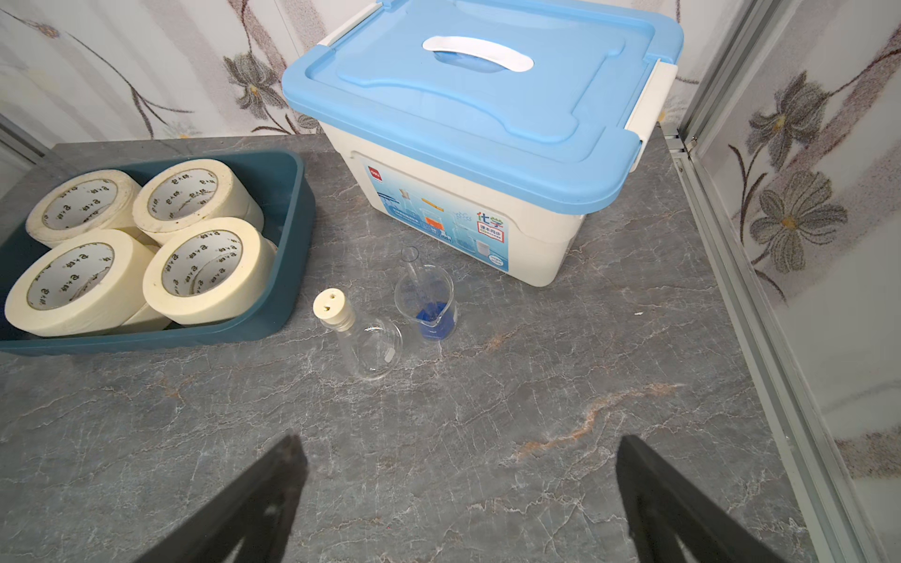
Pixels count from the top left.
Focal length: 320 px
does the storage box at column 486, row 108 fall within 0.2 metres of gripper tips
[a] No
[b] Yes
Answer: [a] No
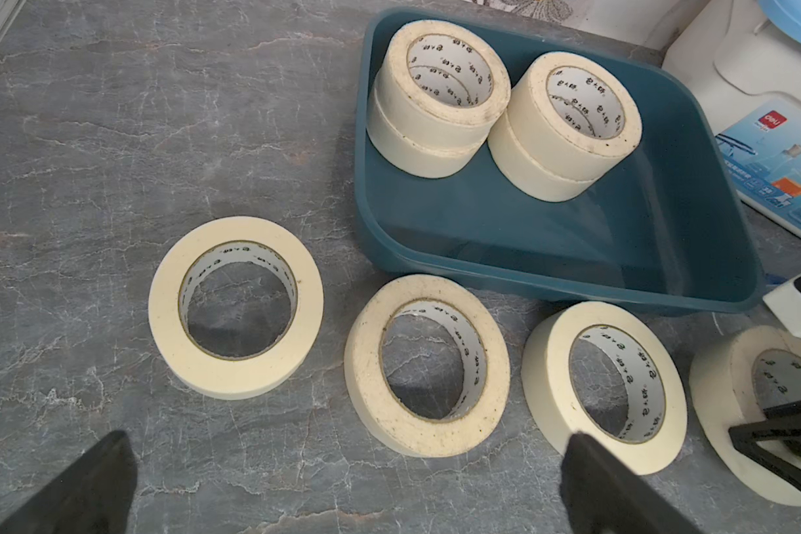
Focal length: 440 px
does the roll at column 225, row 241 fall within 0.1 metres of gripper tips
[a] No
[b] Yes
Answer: [a] No
